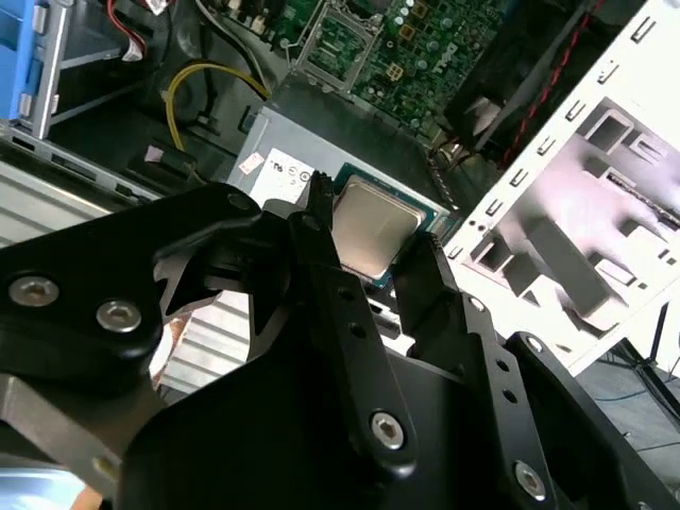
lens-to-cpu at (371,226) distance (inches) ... 5.8
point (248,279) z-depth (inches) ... 4.3
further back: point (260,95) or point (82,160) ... point (260,95)
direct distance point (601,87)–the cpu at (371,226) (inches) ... 6.4
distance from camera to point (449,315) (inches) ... 4.6
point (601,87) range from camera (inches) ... 8.5
